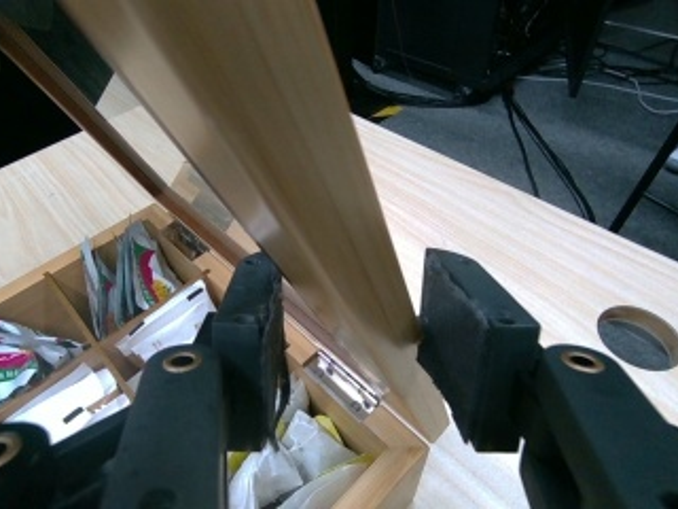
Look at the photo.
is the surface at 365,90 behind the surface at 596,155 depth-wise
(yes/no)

Yes.

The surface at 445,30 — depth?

155.5cm.

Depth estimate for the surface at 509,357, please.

7.2cm.

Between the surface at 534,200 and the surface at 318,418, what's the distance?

28.8cm.

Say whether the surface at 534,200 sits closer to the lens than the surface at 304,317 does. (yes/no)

No.

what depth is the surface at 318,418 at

22.5cm.

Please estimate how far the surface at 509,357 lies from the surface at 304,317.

16.7cm.

